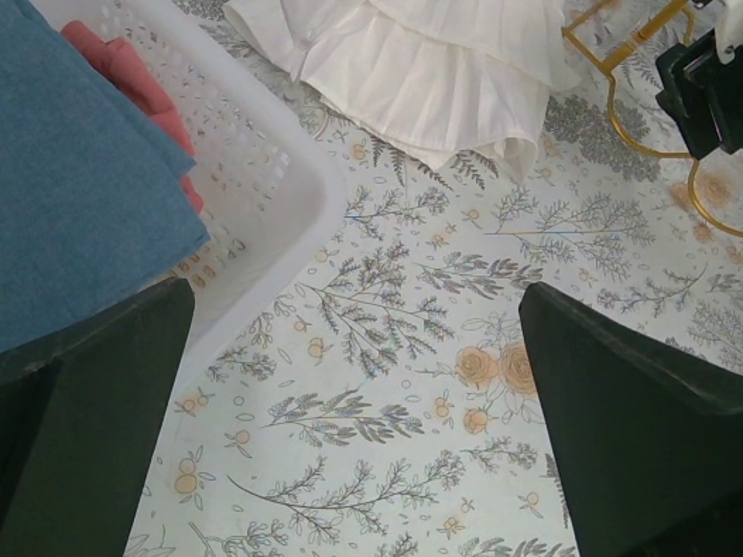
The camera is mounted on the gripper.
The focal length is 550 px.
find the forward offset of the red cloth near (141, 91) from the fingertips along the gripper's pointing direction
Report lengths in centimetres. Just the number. 20.2
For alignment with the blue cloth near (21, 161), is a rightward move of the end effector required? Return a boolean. False
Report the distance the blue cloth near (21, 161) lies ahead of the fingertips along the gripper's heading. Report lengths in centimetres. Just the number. 12.4
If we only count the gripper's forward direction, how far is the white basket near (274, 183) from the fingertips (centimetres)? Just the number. 15.8
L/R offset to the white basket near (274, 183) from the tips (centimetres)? left by 5.1
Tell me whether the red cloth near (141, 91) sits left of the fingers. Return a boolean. True
